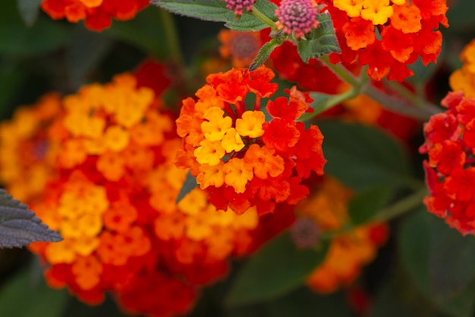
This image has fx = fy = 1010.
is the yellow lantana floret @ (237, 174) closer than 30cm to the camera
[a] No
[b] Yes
b
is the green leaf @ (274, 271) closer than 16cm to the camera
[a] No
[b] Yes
a
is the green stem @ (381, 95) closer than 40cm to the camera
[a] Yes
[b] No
a
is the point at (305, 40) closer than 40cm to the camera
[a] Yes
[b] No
a
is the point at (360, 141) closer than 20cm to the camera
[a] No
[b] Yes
a
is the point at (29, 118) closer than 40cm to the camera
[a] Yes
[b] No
a
